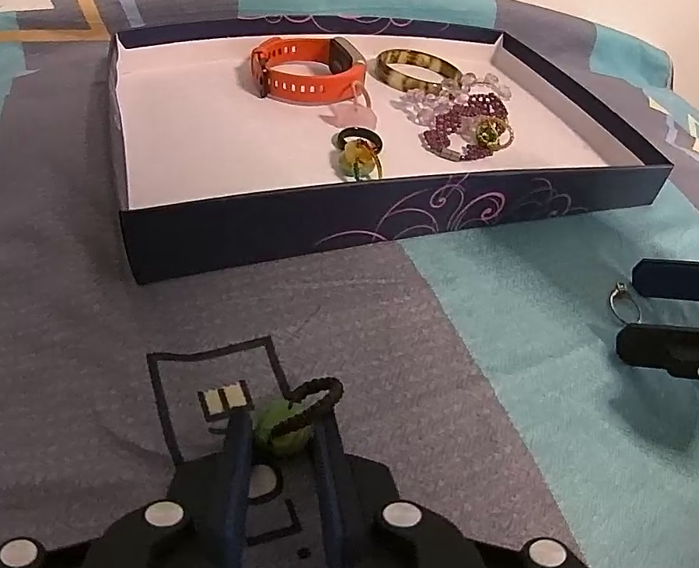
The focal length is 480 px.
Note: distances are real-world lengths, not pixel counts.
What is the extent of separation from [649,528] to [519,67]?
0.331 m

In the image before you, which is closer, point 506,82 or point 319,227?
point 319,227

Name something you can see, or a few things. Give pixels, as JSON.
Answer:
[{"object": "green-bead cord", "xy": [285, 424]}]

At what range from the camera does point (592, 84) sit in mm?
389

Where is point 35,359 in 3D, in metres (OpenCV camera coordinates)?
(-0.096, 0.023, 0.124)

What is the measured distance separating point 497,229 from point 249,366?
127 mm

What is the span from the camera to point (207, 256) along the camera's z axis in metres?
0.154

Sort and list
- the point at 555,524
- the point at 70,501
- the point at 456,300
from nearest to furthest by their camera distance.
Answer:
1. the point at 70,501
2. the point at 555,524
3. the point at 456,300

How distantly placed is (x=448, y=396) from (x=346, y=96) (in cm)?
17.6

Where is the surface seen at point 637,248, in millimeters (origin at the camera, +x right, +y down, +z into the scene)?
(156, -20, 223)

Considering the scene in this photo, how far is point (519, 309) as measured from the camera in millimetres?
176

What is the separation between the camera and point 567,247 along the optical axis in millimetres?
209

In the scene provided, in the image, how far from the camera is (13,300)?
0.445 feet

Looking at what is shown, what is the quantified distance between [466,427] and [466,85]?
225 mm

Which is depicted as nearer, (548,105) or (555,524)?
(555,524)

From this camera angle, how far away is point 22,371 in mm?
120

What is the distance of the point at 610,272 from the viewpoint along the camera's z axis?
20.4 cm

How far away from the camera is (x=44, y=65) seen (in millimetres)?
279
